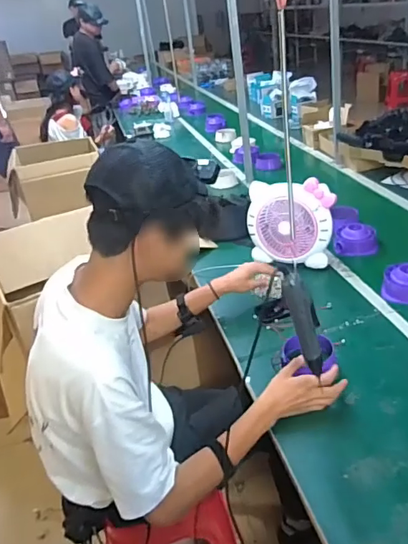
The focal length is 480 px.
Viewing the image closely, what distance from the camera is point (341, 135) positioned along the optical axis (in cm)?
214.7

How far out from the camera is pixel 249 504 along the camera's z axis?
5.752 feet

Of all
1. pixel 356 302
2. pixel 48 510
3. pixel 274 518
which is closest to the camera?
pixel 356 302

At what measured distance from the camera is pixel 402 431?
0.924m

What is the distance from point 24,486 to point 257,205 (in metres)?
1.370

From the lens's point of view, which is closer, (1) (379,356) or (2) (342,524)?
(2) (342,524)

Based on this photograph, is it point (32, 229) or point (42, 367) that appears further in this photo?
point (32, 229)

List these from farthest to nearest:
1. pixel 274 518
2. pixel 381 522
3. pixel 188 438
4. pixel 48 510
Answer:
pixel 48 510
pixel 274 518
pixel 188 438
pixel 381 522

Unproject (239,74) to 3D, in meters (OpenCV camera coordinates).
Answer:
(0.153, -0.818, 1.916)

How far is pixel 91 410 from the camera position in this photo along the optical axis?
2.723 feet

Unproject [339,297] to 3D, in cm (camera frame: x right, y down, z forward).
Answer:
(39.8, 6.9, 136.4)

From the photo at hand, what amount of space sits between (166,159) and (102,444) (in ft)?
1.633

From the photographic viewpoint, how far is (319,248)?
1.459 metres

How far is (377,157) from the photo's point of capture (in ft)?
6.485

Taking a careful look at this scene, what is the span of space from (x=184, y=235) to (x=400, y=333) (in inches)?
25.07

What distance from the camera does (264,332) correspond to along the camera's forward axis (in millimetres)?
1245

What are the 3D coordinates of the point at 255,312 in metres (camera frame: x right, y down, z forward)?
(0.146, 0.106, 1.308)

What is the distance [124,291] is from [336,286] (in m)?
0.751

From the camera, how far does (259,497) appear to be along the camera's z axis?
5.670 feet

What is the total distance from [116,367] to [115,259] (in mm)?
192

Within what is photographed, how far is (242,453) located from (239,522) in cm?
89.5

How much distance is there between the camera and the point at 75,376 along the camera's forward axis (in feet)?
2.685
